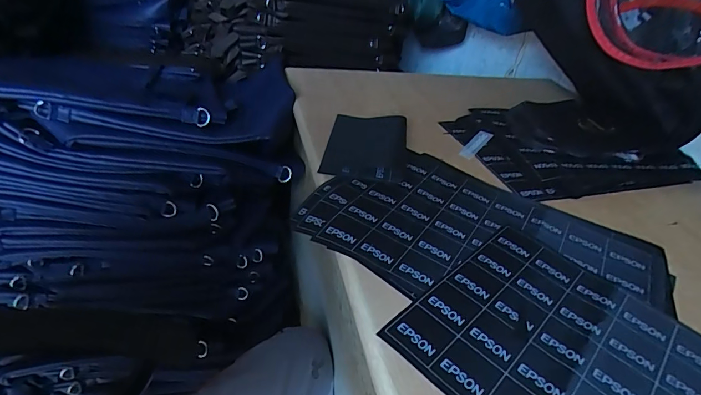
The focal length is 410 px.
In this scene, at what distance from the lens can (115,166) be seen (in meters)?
0.571

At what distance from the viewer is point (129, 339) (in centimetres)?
66.9

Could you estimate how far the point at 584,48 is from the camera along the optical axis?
2.066 ft

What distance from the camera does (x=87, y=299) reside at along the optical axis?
0.634 meters

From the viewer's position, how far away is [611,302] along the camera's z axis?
0.360m

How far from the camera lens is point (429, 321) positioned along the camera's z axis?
12.63 inches

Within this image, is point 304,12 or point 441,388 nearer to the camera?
point 441,388

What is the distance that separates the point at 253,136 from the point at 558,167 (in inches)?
16.76

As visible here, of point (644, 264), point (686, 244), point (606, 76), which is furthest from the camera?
point (606, 76)

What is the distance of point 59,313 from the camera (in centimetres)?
62.3

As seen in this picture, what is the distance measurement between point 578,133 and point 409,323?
1.428 feet

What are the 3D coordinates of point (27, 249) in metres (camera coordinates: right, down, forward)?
(-0.454, 0.074, 0.574)

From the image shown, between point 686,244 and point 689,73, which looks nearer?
point 686,244

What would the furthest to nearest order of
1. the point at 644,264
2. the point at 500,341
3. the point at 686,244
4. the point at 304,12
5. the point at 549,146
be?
the point at 304,12
the point at 549,146
the point at 686,244
the point at 644,264
the point at 500,341

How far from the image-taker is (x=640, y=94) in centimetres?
63.4

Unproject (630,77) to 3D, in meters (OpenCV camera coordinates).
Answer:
(0.424, -0.181, 0.619)

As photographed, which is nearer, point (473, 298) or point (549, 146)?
point (473, 298)

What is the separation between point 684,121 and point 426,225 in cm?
49.8

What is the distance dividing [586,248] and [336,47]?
778 mm

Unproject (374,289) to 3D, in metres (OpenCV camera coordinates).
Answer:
(0.020, 0.077, 0.343)

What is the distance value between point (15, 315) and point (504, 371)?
680 mm

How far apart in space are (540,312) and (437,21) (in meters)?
1.025

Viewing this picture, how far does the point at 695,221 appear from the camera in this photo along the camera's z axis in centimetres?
49.4
